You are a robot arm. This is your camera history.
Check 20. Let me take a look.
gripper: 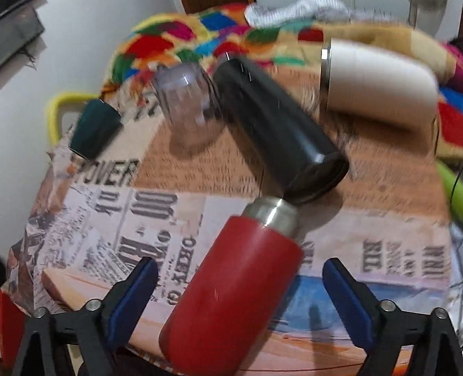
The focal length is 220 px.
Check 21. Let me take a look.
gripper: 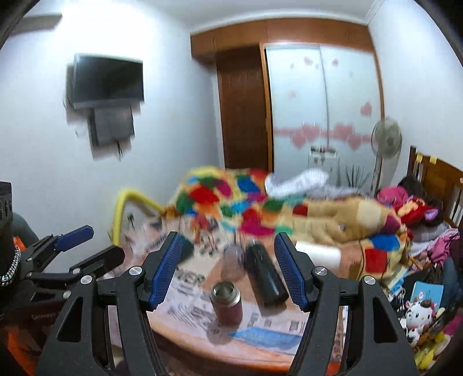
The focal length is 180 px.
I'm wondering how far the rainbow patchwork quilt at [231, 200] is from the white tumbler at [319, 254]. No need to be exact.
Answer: roughly 74 cm
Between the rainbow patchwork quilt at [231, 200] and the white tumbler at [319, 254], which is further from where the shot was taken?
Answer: the rainbow patchwork quilt
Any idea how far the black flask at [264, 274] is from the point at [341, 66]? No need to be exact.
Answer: roughly 237 cm
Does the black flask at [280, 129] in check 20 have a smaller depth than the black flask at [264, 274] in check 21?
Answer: yes
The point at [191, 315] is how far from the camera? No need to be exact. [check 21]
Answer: roughly 35 cm
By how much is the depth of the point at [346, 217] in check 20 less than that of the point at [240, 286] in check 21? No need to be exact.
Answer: 26 cm
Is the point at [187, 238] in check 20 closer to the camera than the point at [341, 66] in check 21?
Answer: yes
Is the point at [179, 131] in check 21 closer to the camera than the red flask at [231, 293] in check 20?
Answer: no
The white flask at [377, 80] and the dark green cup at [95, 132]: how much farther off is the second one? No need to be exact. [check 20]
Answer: roughly 12 cm
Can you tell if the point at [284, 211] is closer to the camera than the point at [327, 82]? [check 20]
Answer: yes
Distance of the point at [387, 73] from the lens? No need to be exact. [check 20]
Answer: roughly 15 cm
